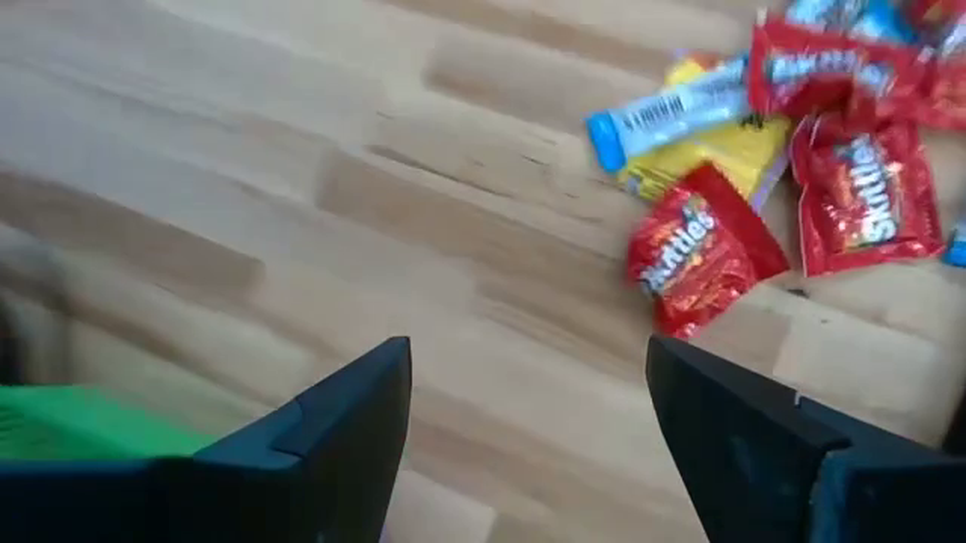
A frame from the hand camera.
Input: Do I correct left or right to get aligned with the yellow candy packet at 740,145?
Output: right
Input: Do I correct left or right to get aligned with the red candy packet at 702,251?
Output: right
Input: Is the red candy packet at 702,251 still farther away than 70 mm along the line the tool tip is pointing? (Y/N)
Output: Y
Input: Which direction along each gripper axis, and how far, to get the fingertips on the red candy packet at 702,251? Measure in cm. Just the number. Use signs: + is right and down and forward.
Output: 10.2, 2.5, 15.3
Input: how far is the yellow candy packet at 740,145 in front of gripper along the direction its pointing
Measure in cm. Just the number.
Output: 17.1
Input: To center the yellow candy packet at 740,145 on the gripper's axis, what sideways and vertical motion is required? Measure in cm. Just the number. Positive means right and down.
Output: 12.1, -2.8
